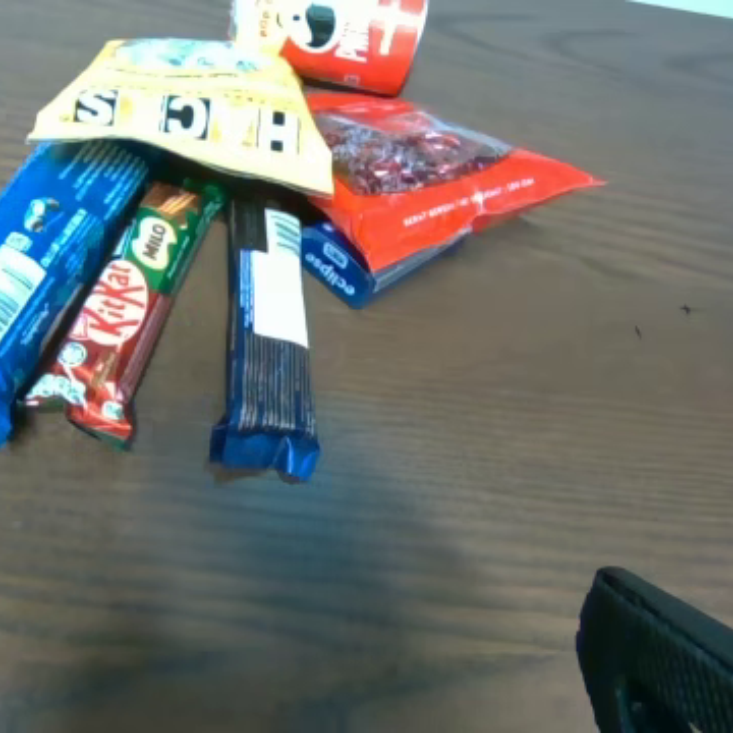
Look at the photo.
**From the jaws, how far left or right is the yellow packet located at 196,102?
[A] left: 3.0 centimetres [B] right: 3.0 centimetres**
A

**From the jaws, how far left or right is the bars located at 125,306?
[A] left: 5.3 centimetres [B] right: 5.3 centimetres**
A

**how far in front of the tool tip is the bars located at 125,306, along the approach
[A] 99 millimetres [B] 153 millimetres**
B

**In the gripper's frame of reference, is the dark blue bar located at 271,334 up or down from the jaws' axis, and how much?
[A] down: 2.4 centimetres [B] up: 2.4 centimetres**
A

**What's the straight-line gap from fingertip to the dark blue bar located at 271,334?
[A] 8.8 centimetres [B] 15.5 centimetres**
B

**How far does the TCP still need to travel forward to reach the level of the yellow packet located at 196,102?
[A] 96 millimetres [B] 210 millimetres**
B

